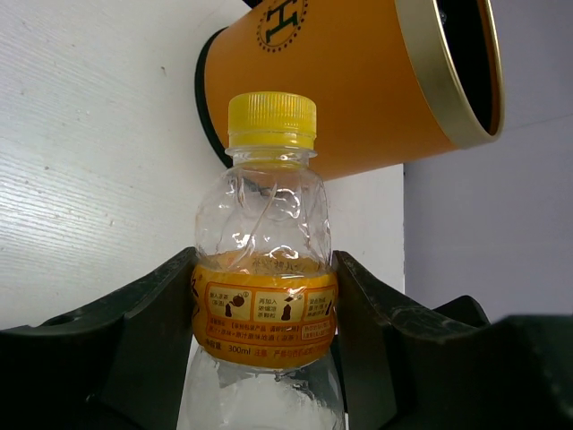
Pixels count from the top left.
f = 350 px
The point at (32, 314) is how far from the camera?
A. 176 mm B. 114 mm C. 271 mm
C
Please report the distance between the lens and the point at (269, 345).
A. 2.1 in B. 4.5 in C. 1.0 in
B
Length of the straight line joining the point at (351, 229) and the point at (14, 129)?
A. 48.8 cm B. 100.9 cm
A
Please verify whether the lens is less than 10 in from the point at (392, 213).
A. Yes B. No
B
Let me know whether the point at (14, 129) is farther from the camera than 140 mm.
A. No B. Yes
B
